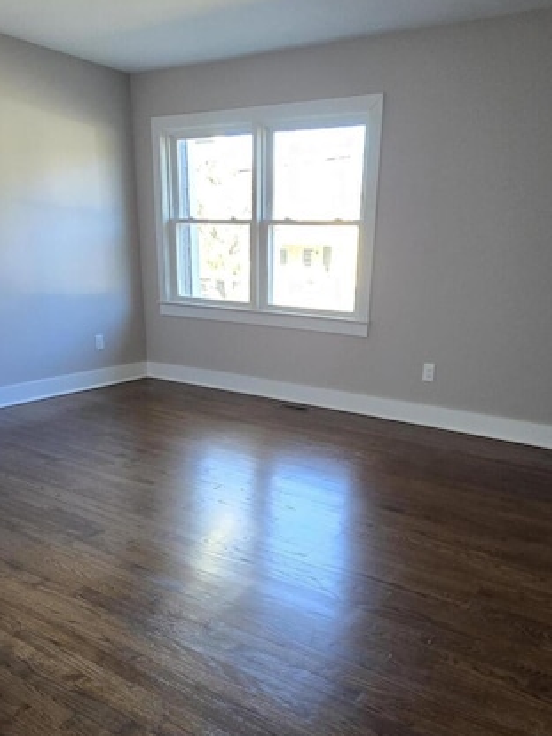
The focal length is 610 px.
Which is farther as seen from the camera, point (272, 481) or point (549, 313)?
point (549, 313)

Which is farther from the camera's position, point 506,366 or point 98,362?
point 98,362

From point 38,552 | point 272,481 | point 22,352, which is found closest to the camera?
point 38,552

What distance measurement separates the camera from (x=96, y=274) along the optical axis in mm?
5330

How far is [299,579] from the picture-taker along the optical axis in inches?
88.6

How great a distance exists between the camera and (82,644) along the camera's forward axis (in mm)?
1822

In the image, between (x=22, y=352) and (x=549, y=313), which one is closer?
(x=549, y=313)

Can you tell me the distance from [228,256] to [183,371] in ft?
3.58

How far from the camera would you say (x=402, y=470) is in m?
3.42

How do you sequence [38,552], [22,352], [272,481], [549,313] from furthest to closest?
[22,352], [549,313], [272,481], [38,552]

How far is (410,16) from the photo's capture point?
12.9ft

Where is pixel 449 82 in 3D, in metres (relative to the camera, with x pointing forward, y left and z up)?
(4.04, -1.05, 1.64)

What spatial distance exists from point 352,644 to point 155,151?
460cm

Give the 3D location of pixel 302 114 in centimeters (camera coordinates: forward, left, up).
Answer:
(463, -19, 167)

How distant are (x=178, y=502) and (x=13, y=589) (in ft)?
3.12

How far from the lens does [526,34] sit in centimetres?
379

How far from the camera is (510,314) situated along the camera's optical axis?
156 inches

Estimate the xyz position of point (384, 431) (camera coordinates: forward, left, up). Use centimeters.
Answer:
(417, -75, -49)

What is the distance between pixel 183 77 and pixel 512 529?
423cm

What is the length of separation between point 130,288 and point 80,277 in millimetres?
534

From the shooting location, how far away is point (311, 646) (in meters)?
1.84

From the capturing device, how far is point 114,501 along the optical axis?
295 cm

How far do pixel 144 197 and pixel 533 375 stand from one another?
3551 millimetres
